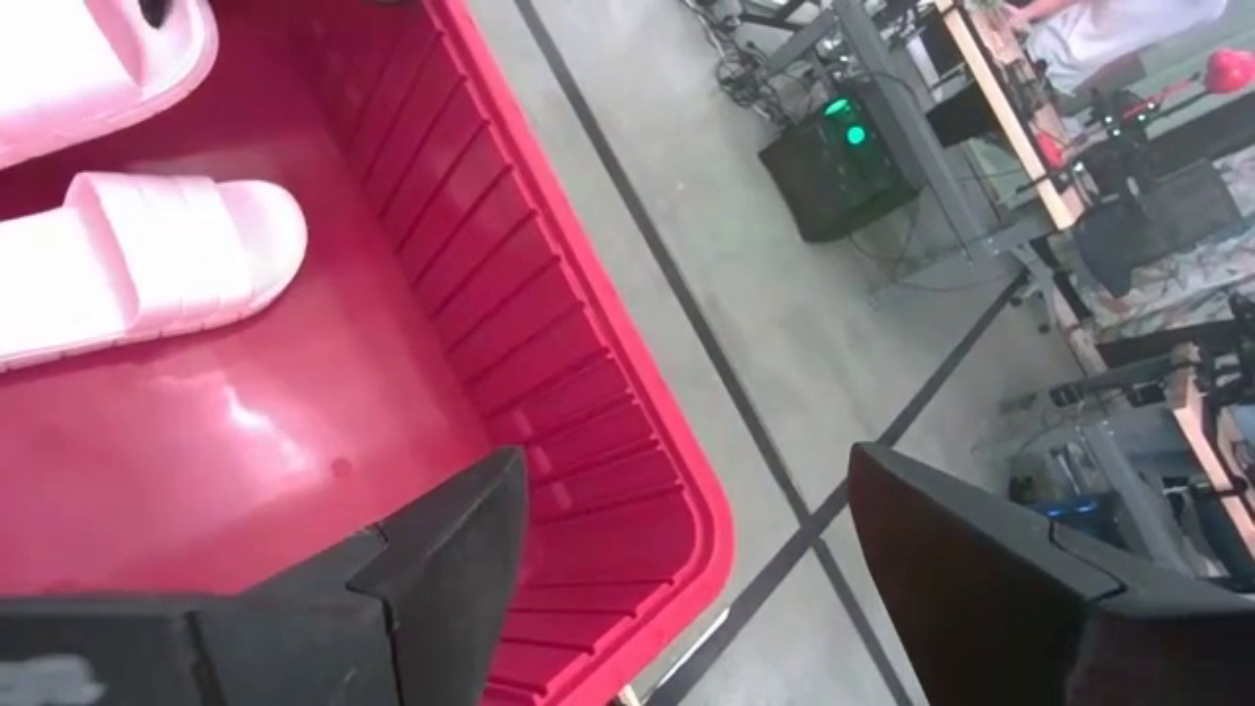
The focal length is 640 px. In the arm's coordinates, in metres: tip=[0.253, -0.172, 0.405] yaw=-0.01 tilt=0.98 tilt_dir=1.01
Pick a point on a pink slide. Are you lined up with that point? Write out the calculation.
Pink slide: pixel (163, 255)
Going straight down, the gripper lands at: (247, 592)
Gap right in the picture ≈ -0.097 m
Gap up in the picture ≈ 0.187 m
Picture right, in the arm's axes = (cos(yaw), sin(yaw)) = (cos(-0.01), sin(-0.01)) = (1.000, -0.010)
Picture up, in the arm's axes = (-sin(yaw), cos(yaw)) = (0.010, 1.000)
Move = gap right · picture right + gap up · picture up = -0.097 · (1.000, -0.010) + 0.187 · (0.010, 1.000) = (-0.095, 0.188) m
Goal = tip + move = (0.253, -0.172) + (-0.095, 0.188) = (0.158, 0.016) m
Distance to move = √((-0.095)² + 0.188²) = 0.211 m
Lined up (within 0.02 m)? 0.211 ≥ 0.02, so no
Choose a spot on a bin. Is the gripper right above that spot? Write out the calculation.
Bin: pixel (206, 450)
Going straight down, the gripper lands at: (247, 592)
Gap right in the picture ≈ -0.043 m
Gap up in the picture ≈ 0.087 m
Picture right, in the arm's axes = (cos(yaw), sin(yaw)) = (cos(-0.01), sin(-0.01)) = (1.000, -0.010)
Picture up, in the arm's axes = (-sin(yaw), cos(yaw)) = (0.010, 1.000)
Move = gap right · picture right + gap up · picture up = -0.043 · (1.000, -0.010) + 0.087 · (0.010, 1.000) = (-0.042, 0.087) m
Goal = tip + move = (0.253, -0.172) + (-0.042, 0.087) = (0.211, -0.085) m
Distance to move = √((-0.042)² + 0.087²) = 0.097 m
Lined up (within 0.02 m)? 0.097 ≥ 0.02, so no
